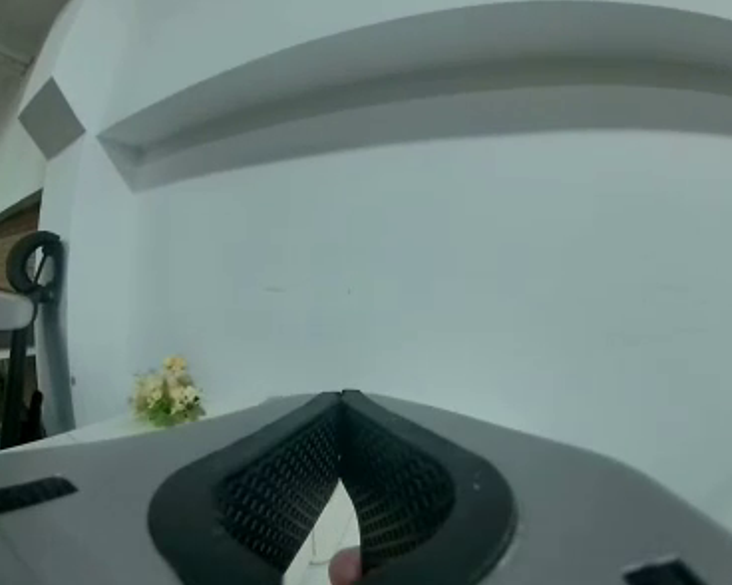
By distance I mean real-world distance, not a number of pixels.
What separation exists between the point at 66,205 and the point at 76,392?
0.547m

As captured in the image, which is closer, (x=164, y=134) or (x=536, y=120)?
(x=536, y=120)

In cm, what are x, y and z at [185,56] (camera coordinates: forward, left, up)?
(48.1, 40.6, 52.4)

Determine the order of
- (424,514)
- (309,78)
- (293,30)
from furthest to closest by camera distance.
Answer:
(309,78) → (293,30) → (424,514)

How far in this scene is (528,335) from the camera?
478 mm

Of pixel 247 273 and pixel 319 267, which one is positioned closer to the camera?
pixel 319 267

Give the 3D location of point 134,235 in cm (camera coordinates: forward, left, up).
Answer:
(76.7, 71.8, 15.6)

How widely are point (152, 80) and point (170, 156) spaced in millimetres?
233

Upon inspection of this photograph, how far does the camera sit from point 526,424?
48.3cm

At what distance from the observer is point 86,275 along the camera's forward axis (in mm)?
658

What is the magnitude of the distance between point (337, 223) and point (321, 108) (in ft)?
0.867

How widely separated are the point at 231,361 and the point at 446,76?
30.16 inches

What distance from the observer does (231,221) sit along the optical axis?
0.645 meters

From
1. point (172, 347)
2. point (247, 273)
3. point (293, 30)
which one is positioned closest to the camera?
point (293, 30)

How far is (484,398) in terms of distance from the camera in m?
0.503

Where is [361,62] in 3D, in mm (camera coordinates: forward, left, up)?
(463, 3, 427)

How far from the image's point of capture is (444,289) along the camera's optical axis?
0.515 metres

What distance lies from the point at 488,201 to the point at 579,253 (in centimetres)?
17.7

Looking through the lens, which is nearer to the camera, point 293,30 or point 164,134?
point 293,30

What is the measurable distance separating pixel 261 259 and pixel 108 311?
0.572m

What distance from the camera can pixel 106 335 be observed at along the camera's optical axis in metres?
0.727

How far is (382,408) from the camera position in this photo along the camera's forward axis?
0.339ft

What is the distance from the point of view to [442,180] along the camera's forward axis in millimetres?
505
